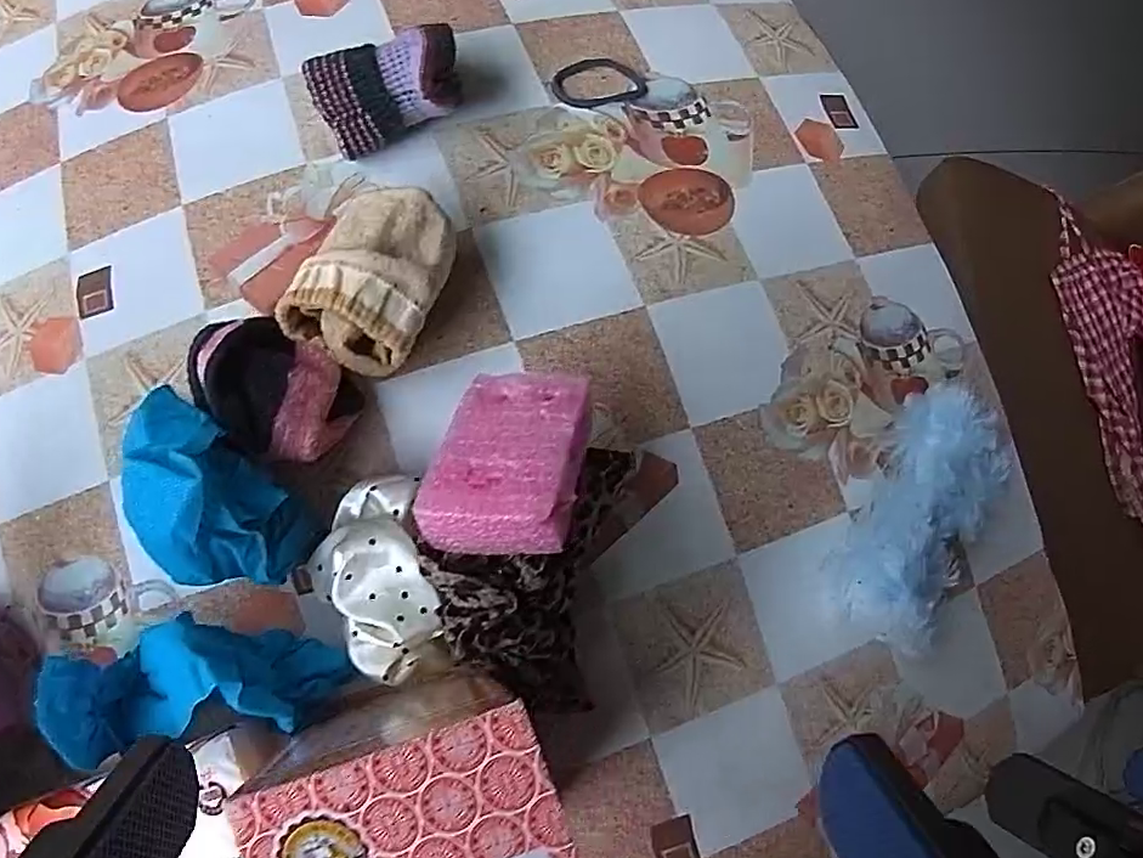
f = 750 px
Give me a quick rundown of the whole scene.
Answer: A table with a checkered cloth printed with cups, roses and starfish has soft items scattered on it, including rolled socks, bunched fabric pieces and a fluffy light blue thing. A pink foam block rests partly on leopard-print fabric, and a box with a pink circle pattern is at the bottom edge. A brown chair with red-and-white checked cloth is off to the right.
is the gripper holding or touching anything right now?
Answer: No, the jaws are open with nothing between them.
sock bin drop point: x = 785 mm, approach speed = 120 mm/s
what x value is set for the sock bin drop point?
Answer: 785 mm
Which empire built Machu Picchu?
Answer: The Inca Empire
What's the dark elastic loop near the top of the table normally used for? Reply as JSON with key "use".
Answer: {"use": "tying back hair"}
